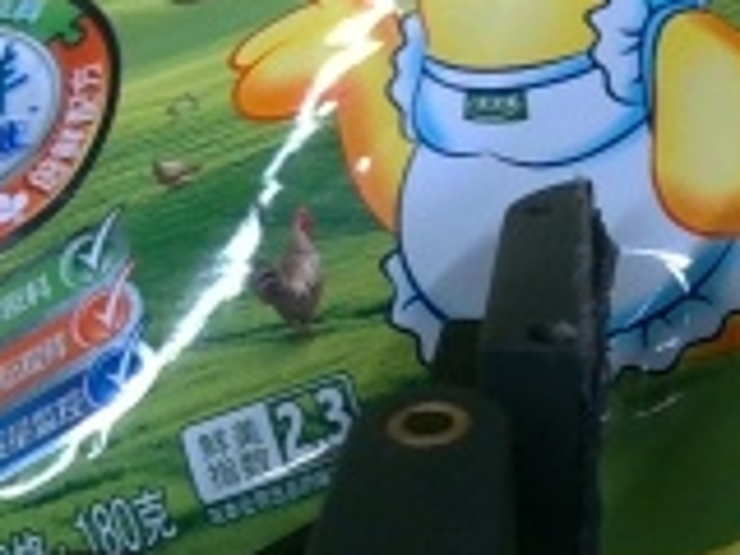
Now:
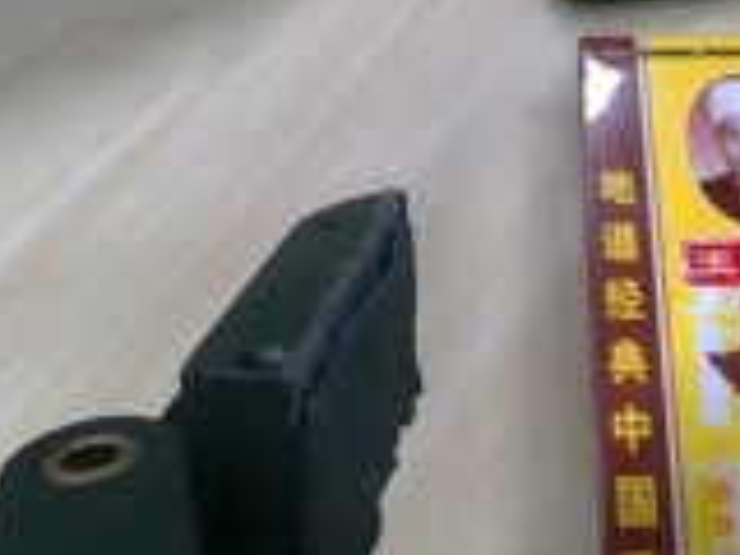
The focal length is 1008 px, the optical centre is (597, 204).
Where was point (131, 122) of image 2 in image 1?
hidden
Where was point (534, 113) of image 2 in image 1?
out of view
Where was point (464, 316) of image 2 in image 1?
out of view
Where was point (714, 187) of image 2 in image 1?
out of view
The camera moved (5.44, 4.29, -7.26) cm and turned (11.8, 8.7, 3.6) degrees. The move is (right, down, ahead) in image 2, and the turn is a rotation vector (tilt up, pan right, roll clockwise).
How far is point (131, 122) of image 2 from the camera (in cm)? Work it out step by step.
Match in image 1: hidden, so can't triangulate
Depth by eye ≈ 20.4 cm
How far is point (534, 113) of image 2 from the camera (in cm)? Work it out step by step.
Match in image 1: out of view, so can't triangulate
Depth by eye ≈ 20.9 cm
